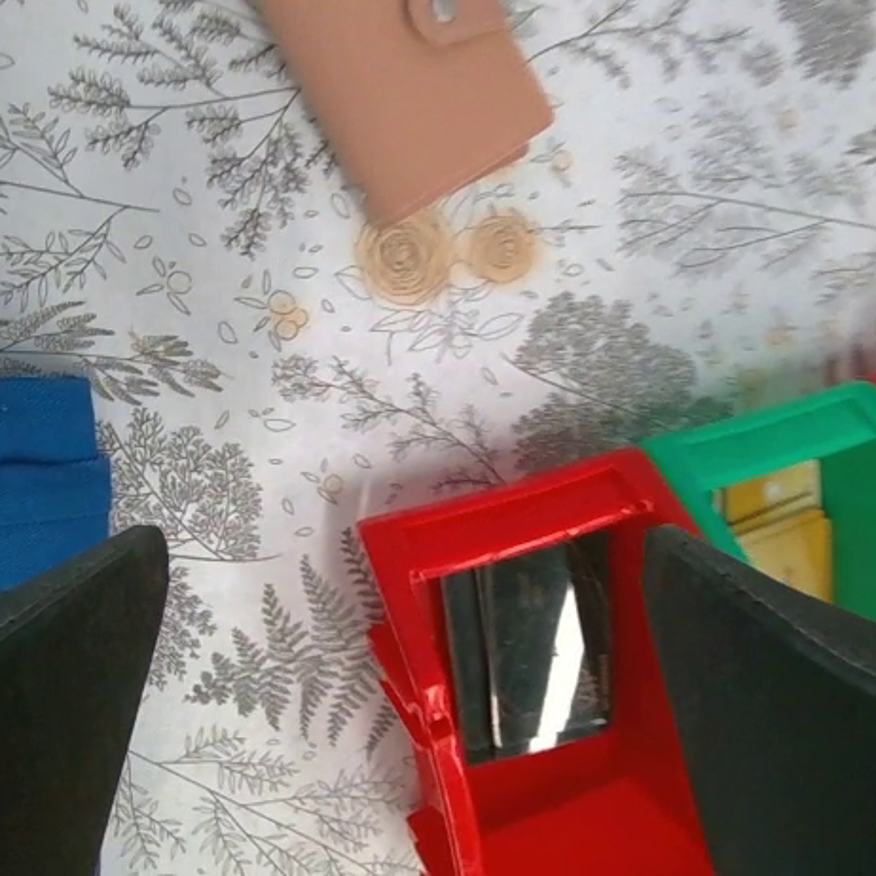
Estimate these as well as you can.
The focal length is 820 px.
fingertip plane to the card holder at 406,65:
7.4 inches.
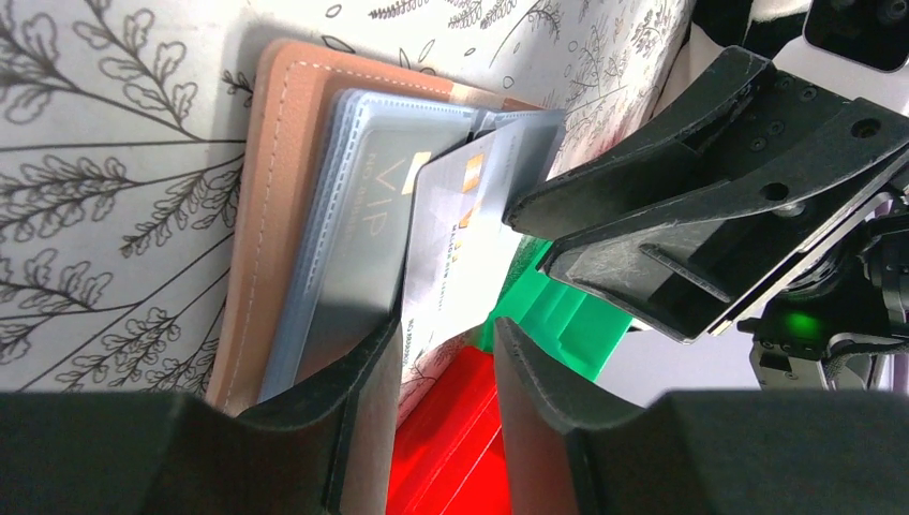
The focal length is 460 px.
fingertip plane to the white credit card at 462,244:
0.9 inches.
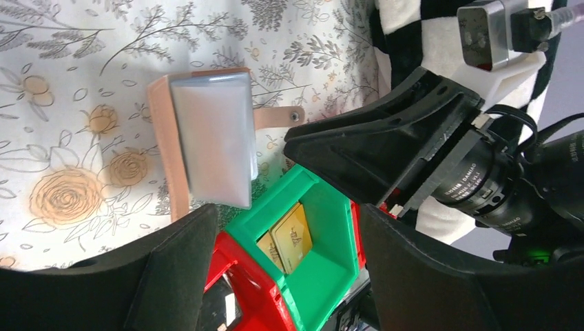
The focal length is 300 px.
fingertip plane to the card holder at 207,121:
3.5 inches.
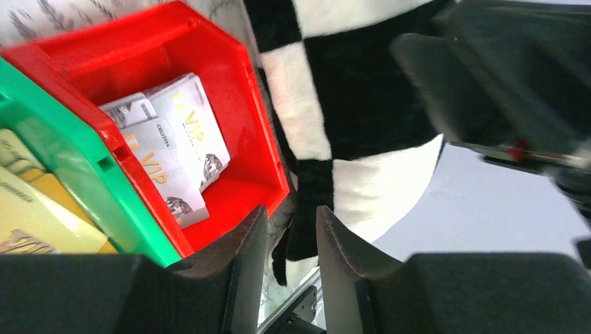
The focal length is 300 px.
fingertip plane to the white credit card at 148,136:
2.8 inches.
